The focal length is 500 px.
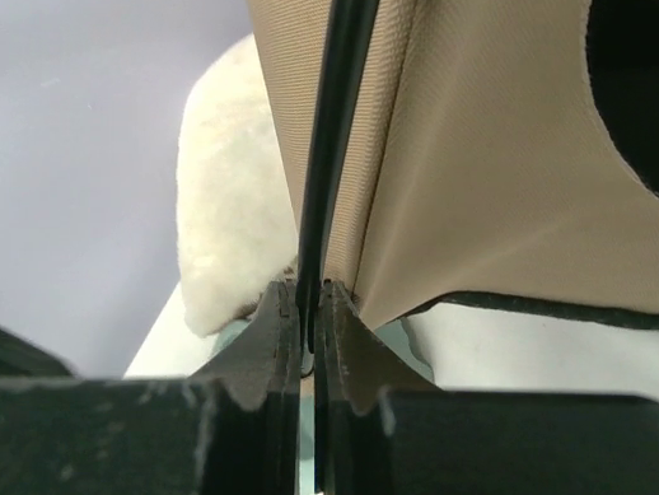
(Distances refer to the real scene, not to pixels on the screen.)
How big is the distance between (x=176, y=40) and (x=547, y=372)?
1.818 ft

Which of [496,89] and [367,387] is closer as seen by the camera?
[367,387]

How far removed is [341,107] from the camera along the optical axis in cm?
9.1

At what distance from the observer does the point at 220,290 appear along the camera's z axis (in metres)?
0.454

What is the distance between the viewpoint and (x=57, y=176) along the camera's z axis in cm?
58.2

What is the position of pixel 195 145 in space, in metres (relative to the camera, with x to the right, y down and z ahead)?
(-0.142, -0.108, 0.518)

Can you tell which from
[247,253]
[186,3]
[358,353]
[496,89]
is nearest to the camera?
[358,353]

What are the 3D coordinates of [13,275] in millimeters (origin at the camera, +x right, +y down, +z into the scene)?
(-386, 34, 591)

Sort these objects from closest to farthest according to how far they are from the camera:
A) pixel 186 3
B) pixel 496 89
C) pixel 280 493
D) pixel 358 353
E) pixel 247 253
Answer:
pixel 280 493
pixel 358 353
pixel 496 89
pixel 247 253
pixel 186 3

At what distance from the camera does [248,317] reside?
1.519 feet

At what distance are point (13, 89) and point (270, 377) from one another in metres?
0.591

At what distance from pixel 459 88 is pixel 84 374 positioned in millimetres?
725

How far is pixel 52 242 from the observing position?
0.606 metres

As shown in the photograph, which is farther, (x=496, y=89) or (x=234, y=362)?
(x=496, y=89)

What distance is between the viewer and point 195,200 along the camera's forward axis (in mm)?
476

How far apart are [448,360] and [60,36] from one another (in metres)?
0.525

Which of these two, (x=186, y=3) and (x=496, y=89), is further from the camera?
(x=186, y=3)

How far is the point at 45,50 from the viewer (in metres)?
0.529

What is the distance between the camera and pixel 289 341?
0.096 meters

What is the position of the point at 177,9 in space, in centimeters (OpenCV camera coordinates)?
(-18.7, -29.3, 59.6)

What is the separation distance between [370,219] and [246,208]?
32.3 centimetres

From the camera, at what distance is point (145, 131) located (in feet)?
2.050

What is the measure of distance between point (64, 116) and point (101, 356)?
13.33 inches
